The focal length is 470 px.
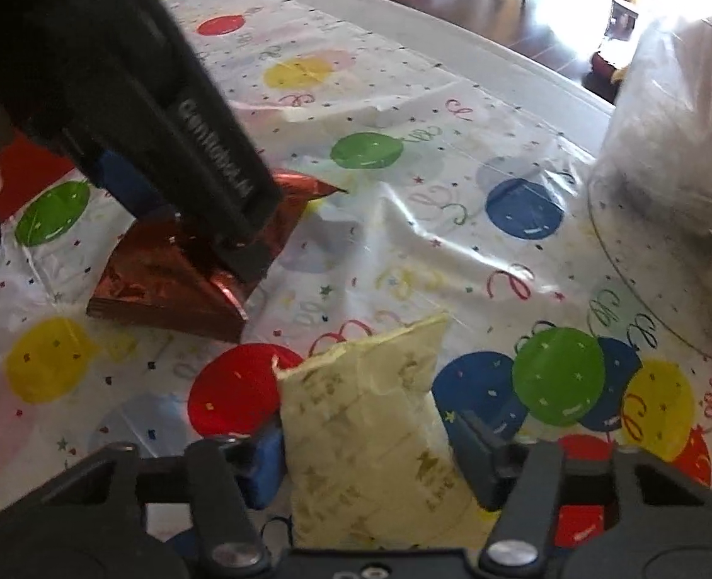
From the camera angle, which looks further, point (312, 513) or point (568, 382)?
point (568, 382)

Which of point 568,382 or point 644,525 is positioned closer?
point 644,525

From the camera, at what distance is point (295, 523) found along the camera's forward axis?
118 mm

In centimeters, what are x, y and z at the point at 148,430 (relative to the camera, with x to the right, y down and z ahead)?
(-8.1, 5.3, 16.3)

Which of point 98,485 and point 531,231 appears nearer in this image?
point 98,485

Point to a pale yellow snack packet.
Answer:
(374, 442)

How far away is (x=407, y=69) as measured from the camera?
1.098ft

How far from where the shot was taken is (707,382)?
0.630ft

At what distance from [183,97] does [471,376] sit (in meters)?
0.153

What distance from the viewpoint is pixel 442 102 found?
0.309 meters

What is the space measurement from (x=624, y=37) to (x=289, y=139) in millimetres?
3647

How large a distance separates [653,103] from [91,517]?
292 millimetres

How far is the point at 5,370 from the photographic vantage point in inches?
6.60

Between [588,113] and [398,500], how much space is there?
1.132ft

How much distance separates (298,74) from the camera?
0.318 metres

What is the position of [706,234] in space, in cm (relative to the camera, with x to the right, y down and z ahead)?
(19.6, -3.4, 20.9)

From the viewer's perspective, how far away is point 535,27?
2410mm

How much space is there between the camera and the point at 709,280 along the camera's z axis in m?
0.213
